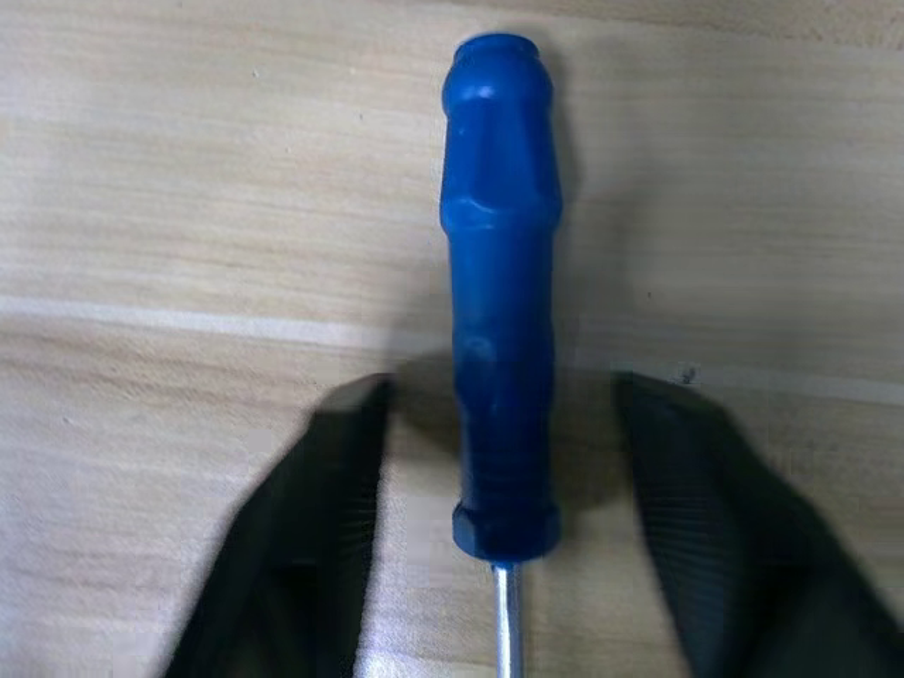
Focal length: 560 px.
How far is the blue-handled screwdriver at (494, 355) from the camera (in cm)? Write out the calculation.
Physical size ≈ 1.6 cm
Endpoints: (455, 355), (552, 355)
Size in pixels = 552 − 455 = 97 px
Depth = focal length × physical size / size in pixels = 560 × 1.6 / 97 = 9.2 cm
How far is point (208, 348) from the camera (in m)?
0.107
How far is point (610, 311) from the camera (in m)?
0.102
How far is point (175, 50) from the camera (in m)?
0.107
